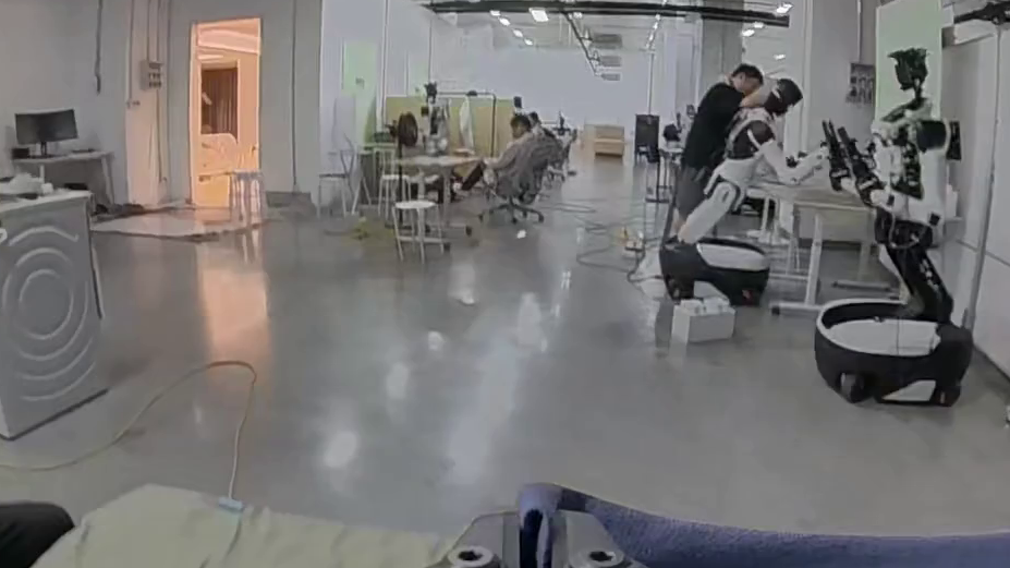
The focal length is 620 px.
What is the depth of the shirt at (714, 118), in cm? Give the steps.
Actual size: about 61.5 cm
Opposite edges: (696, 169), (727, 83)
Size in pixels = sqrt((727 - 696)^2 + (169 - 83)^2) = 91 px
Depth = focal length * actual size / size in pixels = 620 * 61.5 / 91 = 419.0 cm
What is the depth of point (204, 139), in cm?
671.8
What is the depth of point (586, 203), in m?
6.679
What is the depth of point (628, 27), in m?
6.894
